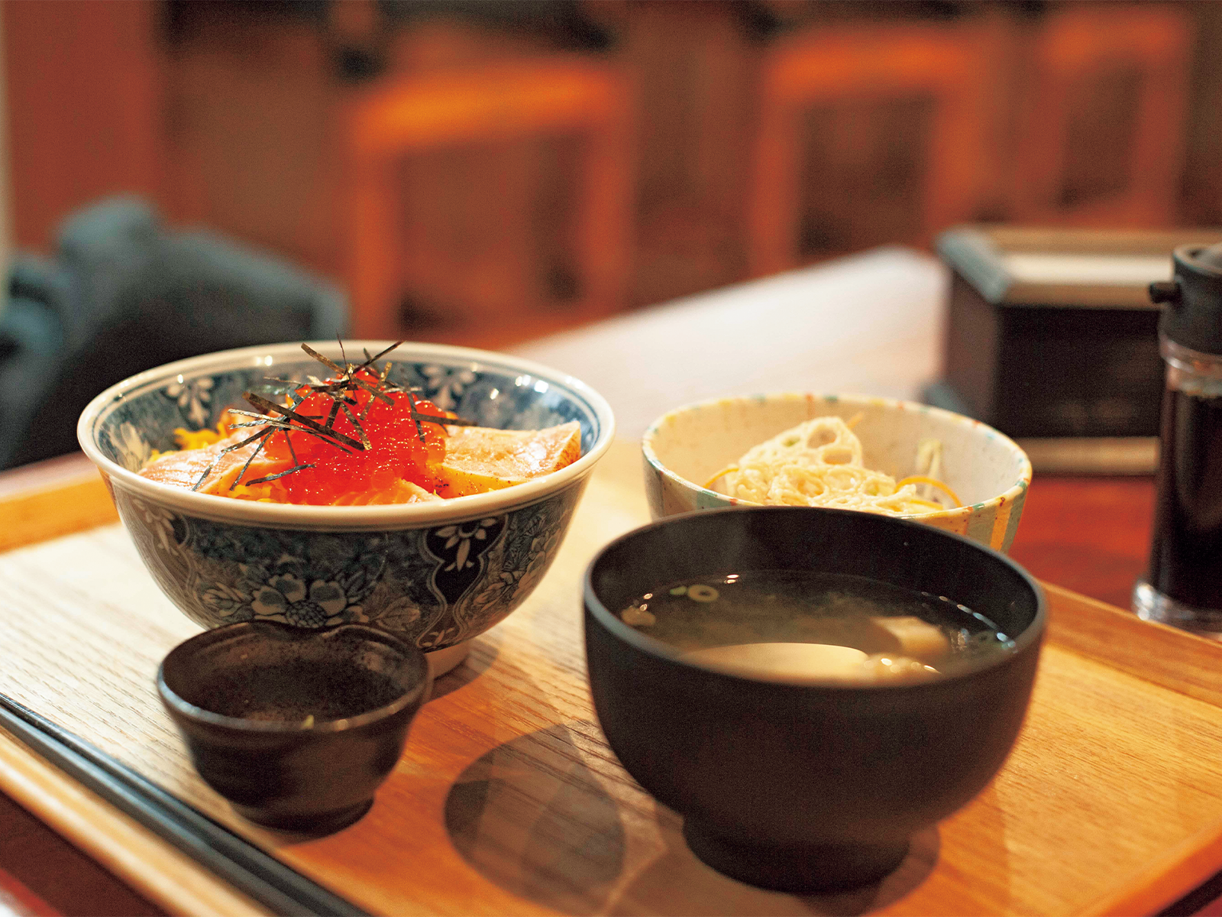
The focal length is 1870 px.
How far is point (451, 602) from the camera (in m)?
0.544
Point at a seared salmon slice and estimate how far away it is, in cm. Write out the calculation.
Pixel: (505, 456)
Edge pixels: (438, 470), (580, 442)
Size in pixels = √((580 - 438)² + (470 - 442)²) = 145 px
Actual size ≈ 4.5 cm
Depth = focal length × actual size / size in pixels = 1870 × 4.5 / 145 = 58.0 cm
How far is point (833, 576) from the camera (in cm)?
52.7
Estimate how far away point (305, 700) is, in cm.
51.7
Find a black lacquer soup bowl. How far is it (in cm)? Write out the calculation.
Pixel: (793, 735)
Edge pixels: (592, 684), (1024, 713)
Size in pixels = √((1024 - 592)² + (713 - 684)²) = 433 px
Actual size ≈ 10.6 cm
Depth = focal length × actual size / size in pixels = 1870 × 10.6 / 433 = 45.8 cm
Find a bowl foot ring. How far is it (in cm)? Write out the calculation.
Pixel: (796, 862)
Edge pixels: (693, 853), (893, 870)
Size in pixels = √((893 - 693)² + (870 - 853)²) = 201 px
Actual size ≈ 5.1 cm
Depth = focal length × actual size / size in pixels = 1870 × 5.1 / 201 = 47.4 cm
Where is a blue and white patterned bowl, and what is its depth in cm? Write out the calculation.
Pixel: (345, 543)
Edge pixels: (114, 495), (572, 507)
Size in pixels = √((572 - 114)² + (507 - 495)²) = 458 px
Actual size ≈ 13.2 cm
Depth = focal length × actual size / size in pixels = 1870 × 13.2 / 458 = 53.9 cm
